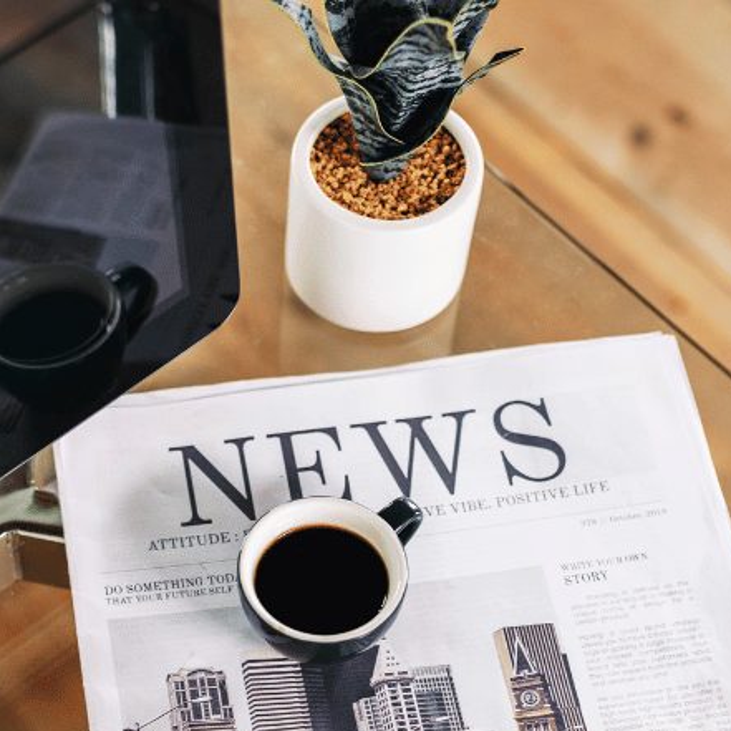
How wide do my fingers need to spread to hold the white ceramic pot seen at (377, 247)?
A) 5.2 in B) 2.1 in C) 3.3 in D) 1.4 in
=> C
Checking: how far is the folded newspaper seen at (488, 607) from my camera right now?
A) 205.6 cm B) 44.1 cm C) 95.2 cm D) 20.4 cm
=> C
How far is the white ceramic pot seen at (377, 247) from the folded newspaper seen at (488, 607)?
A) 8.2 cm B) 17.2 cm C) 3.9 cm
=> B
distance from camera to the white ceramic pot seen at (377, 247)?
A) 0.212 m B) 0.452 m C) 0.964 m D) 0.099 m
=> C
